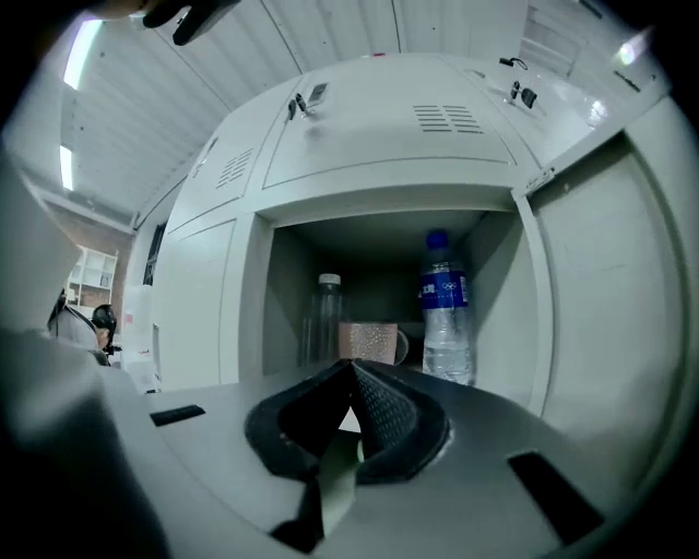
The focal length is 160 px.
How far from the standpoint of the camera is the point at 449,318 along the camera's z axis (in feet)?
0.64

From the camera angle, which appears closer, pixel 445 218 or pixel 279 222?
pixel 279 222

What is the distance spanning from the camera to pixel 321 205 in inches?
5.62

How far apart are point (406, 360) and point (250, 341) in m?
0.30

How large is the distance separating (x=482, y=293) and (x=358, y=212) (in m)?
0.19

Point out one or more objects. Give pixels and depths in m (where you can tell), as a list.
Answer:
- blue-capped water bottle (446, 306)
- pink glittery cup (369, 342): 0.199 m
- clear bottle (324, 317)

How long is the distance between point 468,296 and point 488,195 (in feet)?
0.44

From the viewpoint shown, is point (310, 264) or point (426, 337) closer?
point (426, 337)

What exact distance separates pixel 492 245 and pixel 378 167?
6.32 inches

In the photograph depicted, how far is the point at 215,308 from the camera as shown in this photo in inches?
5.65

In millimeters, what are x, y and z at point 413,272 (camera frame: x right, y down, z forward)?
(143, -15, 361)

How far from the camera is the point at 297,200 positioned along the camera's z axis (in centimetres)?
14.0

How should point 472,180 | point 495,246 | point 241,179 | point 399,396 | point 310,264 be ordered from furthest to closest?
point 310,264 > point 241,179 > point 495,246 > point 472,180 > point 399,396

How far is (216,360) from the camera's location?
13.2cm

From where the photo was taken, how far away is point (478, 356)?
0.18 meters

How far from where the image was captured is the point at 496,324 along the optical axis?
0.15 meters

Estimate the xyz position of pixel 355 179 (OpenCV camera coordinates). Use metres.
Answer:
(0.004, -0.085, 0.128)

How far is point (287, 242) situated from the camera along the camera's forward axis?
244mm
